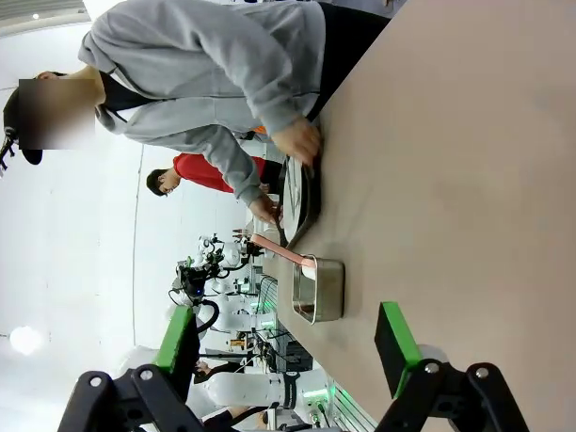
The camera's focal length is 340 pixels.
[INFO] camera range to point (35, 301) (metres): 3.66
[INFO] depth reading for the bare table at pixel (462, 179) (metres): 0.31
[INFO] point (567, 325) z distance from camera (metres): 0.17
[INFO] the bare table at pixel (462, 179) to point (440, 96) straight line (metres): 0.10
